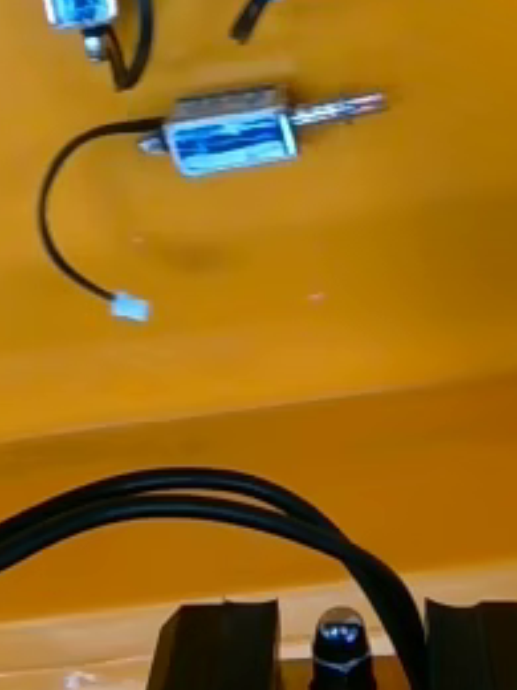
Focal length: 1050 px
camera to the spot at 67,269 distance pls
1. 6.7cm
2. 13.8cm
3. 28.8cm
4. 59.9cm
3. 28.8cm
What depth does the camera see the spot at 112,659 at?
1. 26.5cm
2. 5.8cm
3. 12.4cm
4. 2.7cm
1. 26.5cm
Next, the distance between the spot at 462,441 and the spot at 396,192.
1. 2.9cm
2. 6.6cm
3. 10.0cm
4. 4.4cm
2. 6.6cm
